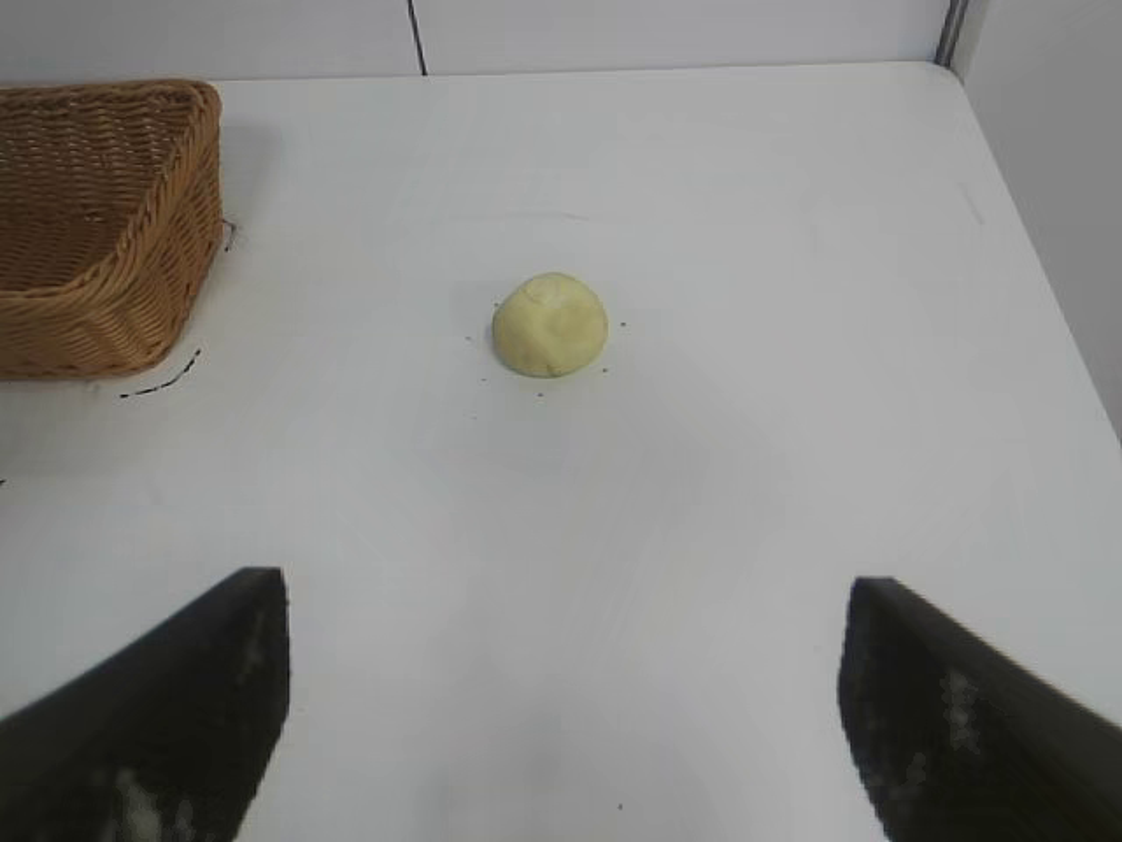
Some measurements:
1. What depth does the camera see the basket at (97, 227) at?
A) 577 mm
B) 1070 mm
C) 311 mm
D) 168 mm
A
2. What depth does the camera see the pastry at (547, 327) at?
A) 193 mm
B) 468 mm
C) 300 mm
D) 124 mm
B
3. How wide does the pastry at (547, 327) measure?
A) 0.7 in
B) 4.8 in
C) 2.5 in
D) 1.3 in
C
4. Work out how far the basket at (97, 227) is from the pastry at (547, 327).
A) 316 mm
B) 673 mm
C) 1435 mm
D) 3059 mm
A
